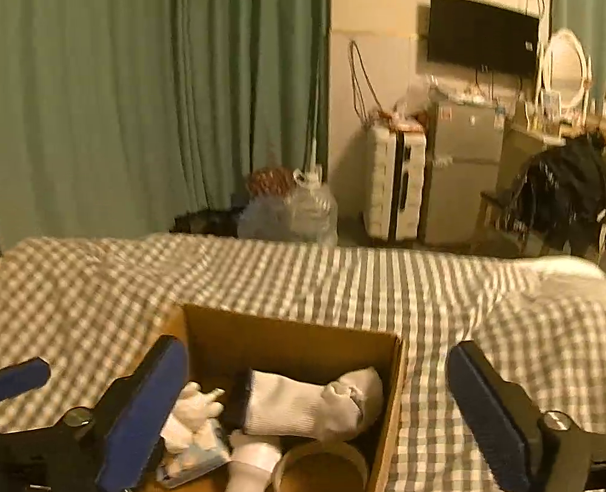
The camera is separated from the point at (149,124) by 173.2 centimetres.
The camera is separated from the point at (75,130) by 111.5 centimetres.
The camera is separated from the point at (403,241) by 201.5 centimetres.
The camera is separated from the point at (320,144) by 222.5 centimetres.
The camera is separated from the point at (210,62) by 202.2 centimetres.
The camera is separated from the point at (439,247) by 199.0 centimetres.
